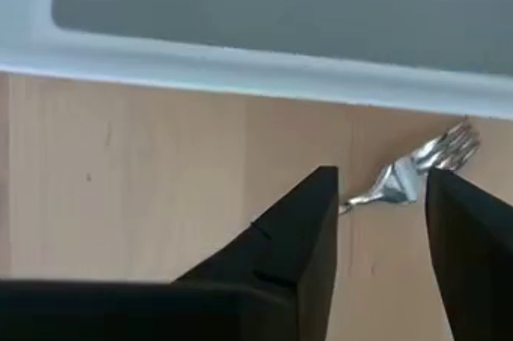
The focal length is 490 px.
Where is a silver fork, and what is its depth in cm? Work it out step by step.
Position in the image: (446, 153)
Edges: (370, 202), (477, 135)
Apparent span = sqrt((477 - 370)^2 + (202 - 135)^2) = 126 px
True span ≈ 5.9 cm
Depth = focal length * true span / apparent span = 490 * 5.9 / 126 = 22.9 cm
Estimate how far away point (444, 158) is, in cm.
22.4
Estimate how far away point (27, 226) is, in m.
0.198
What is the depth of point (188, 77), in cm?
20.0
